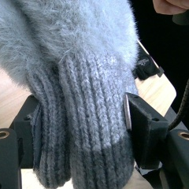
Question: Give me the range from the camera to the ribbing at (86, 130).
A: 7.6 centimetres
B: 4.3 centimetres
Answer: A: 7.6 centimetres

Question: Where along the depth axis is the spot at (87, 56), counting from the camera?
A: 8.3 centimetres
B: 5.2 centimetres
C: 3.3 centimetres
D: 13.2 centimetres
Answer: A: 8.3 centimetres

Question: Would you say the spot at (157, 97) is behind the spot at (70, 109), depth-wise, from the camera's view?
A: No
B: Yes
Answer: B: Yes

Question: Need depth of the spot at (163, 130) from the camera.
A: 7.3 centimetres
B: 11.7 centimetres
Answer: A: 7.3 centimetres

